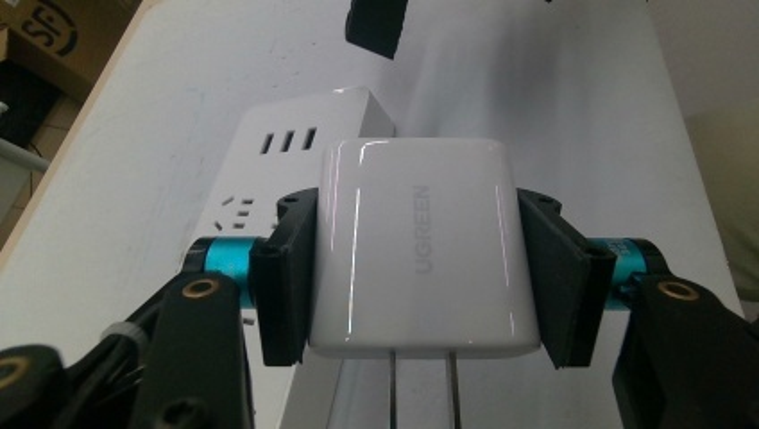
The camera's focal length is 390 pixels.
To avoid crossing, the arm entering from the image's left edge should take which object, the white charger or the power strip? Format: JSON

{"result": "the power strip"}

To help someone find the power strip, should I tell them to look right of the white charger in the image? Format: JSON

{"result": "no"}

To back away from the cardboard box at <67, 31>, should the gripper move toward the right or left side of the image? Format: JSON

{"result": "right"}

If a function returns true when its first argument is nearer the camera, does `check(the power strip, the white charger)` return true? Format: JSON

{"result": "no"}

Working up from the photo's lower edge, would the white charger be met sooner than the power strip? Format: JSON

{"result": "yes"}

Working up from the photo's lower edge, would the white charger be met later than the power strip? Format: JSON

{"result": "no"}

